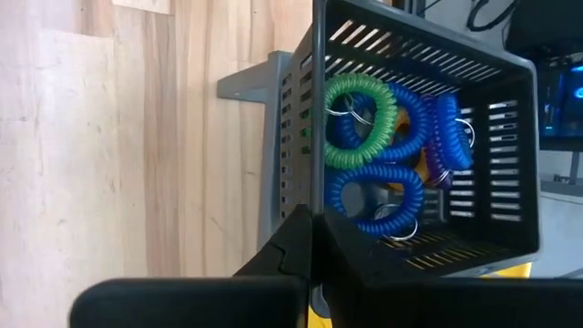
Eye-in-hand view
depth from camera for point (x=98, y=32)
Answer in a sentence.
Along the camera's viewing axis, point (x=98, y=32) is 22 cm out.

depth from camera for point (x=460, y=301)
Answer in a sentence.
Along the camera's viewing axis, point (x=460, y=301) is 4 cm out.

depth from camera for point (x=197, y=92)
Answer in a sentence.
Along the camera's viewing axis, point (x=197, y=92) is 26 cm out.

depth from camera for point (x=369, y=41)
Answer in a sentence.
Along the camera's viewing axis, point (x=369, y=41) is 14 cm out.

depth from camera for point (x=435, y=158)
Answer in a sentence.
Along the camera's viewing axis, point (x=435, y=158) is 18 cm out.

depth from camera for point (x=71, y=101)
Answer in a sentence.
Along the camera's viewing axis, point (x=71, y=101) is 22 cm out.

